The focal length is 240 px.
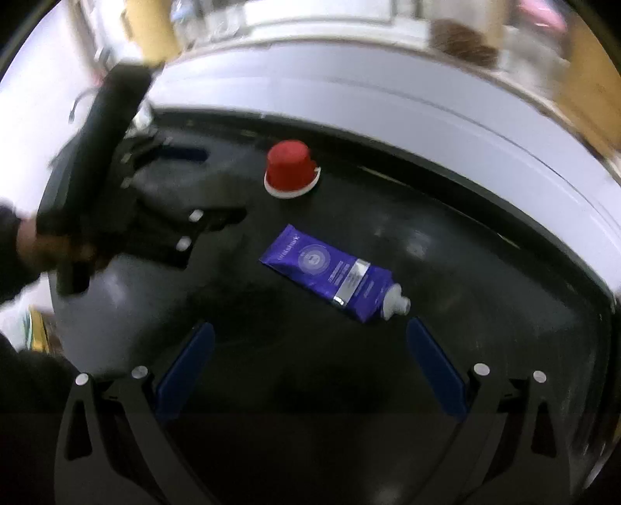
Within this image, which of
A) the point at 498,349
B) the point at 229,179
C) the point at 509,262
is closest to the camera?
the point at 498,349

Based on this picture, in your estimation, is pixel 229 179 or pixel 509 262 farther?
pixel 229 179

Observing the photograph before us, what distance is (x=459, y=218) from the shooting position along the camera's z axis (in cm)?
25.9

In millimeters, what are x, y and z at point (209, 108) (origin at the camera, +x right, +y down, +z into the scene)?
(-217, -310, 402)

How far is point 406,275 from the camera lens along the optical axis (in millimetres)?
229

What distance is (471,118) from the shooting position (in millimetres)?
176

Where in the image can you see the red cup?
[289, 165]

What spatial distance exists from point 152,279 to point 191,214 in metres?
0.167

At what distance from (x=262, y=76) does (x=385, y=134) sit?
205 millimetres

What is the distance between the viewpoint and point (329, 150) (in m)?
0.322

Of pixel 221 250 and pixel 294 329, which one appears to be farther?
pixel 221 250

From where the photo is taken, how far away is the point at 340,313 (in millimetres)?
217

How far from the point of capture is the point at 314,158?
12.99 inches

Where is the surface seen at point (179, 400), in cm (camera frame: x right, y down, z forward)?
(-5.1, 5.6, 6.8)

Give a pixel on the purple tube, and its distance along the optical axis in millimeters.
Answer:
(330, 272), 225 millimeters

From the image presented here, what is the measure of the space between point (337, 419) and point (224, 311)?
150mm

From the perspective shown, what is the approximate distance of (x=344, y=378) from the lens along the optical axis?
0.186 meters

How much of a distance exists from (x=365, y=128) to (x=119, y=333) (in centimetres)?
41.3

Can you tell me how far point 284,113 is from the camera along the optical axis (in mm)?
329
